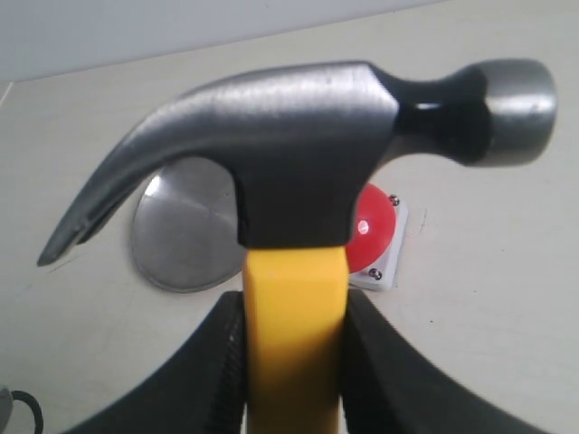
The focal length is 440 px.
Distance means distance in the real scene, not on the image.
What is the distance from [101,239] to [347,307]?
0.566 meters

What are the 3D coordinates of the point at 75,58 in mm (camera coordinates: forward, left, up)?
(807, 381, 256)

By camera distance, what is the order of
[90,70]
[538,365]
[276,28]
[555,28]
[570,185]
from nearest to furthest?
[538,365]
[570,185]
[555,28]
[276,28]
[90,70]

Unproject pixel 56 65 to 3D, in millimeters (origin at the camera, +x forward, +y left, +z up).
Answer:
(839, 431, 252)

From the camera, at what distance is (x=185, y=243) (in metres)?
0.528

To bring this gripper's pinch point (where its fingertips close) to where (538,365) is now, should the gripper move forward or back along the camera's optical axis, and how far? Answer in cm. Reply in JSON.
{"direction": "forward", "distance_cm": 20.9}

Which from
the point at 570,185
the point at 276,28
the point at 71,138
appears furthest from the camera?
the point at 71,138

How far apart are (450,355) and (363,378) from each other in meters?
0.306

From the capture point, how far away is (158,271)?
0.516 metres

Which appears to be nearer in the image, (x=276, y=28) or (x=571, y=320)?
(x=571, y=320)

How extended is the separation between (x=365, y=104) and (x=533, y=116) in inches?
1.08

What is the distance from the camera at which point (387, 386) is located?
2.89 inches

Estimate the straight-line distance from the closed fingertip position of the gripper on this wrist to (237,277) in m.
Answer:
0.367

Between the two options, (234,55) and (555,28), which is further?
(234,55)

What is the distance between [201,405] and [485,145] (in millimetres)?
63

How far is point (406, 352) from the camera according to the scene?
85 mm

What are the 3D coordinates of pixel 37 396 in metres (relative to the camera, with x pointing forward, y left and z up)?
(0.524, 0.292, -0.228)

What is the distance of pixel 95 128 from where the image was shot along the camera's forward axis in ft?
2.424

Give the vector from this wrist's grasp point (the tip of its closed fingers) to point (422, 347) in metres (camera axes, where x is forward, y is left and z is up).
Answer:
(0.248, -0.109, -0.087)

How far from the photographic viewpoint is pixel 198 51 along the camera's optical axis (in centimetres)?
72.0

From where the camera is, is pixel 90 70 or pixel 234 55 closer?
pixel 234 55

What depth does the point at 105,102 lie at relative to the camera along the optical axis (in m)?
0.765

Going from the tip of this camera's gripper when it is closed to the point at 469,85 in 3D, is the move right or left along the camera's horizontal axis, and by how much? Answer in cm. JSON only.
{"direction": "right", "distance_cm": 3.0}

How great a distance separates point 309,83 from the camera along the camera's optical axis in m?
0.077

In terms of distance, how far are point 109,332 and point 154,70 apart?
0.433 m

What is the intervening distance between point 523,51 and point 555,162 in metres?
0.137

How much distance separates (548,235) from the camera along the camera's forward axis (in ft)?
1.209
